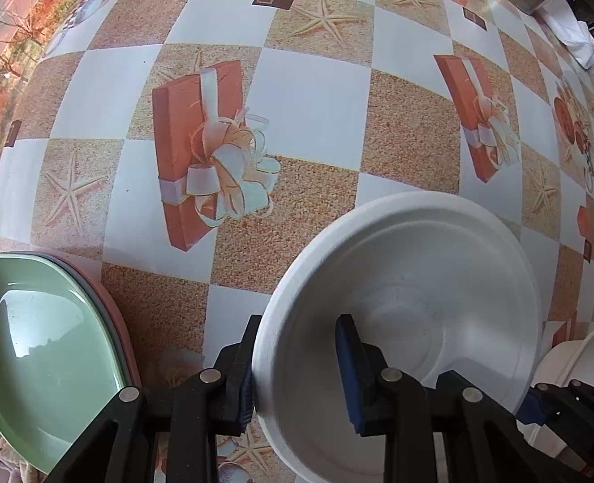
distance from camera to the pink plate at <119, 320> (centimeters)? A rough figure will do.
=> around 10 centimetres
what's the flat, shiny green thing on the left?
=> a plate
Could you check if the table at <299, 82> is closer to the camera than 20 centimetres?
=> yep
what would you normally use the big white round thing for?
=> holding food
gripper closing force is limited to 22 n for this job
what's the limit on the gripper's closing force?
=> 22 n
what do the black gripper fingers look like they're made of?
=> they look like they're made of plastic.
